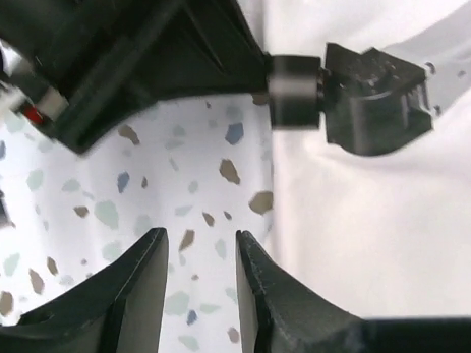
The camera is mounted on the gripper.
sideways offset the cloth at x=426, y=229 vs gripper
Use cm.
11.9 to the right
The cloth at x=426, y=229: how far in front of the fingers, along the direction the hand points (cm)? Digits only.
3.7
